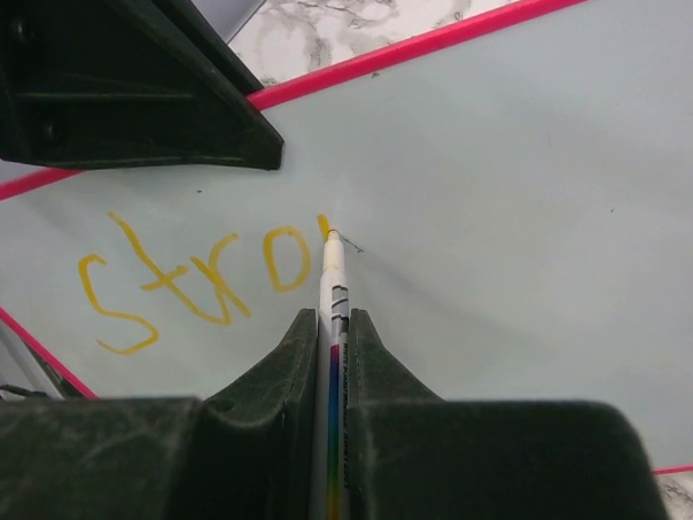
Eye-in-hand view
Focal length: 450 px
Say the depth of the board at column 503, row 191. 16.8 cm
I need to know: is the point at column 590, row 63 nearer the camera than the point at column 286, row 406 is? no
What's the as-the-crow-flies distance from the board at column 503, row 191 to the white marker at column 334, row 287? 7.3 cm
